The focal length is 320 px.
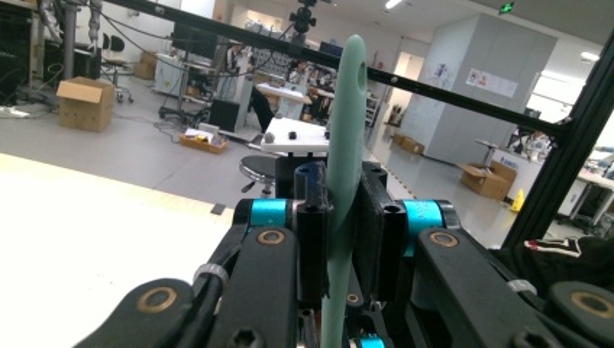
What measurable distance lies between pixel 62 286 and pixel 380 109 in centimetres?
503.0

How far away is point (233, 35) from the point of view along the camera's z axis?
1.005 m

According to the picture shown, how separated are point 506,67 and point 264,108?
3.674m

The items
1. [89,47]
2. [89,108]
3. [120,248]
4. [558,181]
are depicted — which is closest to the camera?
[120,248]

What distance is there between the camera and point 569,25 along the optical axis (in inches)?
177.81

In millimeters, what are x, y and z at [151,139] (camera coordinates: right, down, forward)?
(-1358, -294, 2729)

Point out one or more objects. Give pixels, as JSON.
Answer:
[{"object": "green handle", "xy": [346, 145]}]

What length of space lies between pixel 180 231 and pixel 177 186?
1.676 meters

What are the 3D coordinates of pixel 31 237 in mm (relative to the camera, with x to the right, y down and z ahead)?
(-346, 79, 391)

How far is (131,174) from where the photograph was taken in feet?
6.639

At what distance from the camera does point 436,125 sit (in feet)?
15.718

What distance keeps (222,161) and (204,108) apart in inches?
44.47

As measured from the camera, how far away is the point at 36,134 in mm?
2200

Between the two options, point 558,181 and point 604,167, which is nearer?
point 558,181

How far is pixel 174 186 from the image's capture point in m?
2.033

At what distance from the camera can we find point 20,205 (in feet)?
1.462

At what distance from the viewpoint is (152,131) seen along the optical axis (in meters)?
2.975
